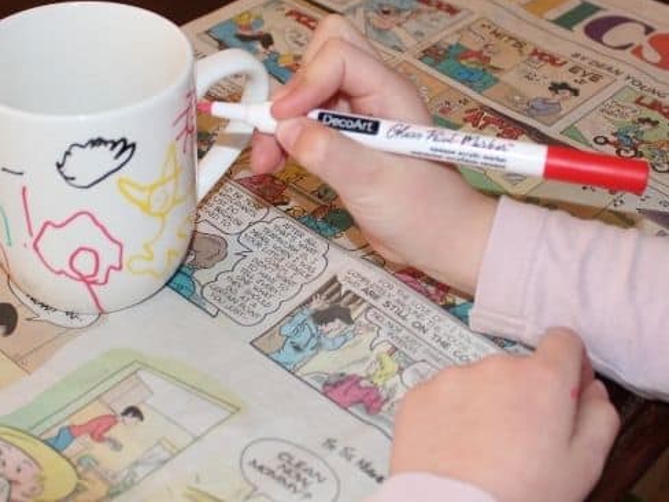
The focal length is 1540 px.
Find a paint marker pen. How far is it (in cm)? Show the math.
Pixel: (461, 147)
Edges: (198, 106), (646, 180)
Apparent size = √((646 − 198)² + (180 − 106)²) = 454 px
Real size ≈ 14.7 cm
Depth = focal length × real size / apparent size = 1540 × 14.7 / 454 = 49.9 cm
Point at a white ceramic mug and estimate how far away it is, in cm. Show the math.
Pixel: (92, 147)
Edges: (87, 312), (98, 4)
Apparent size = √((98 − 87)² + (312 − 4)²) = 308 px
Real size ≈ 10.2 cm
Depth = focal length × real size / apparent size = 1540 × 10.2 / 308 = 51.0 cm
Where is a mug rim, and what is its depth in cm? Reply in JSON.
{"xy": [81, 115], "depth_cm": 47.6}
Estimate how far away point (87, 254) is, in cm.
50.6
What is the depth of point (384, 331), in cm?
52.8
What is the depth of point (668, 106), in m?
0.635
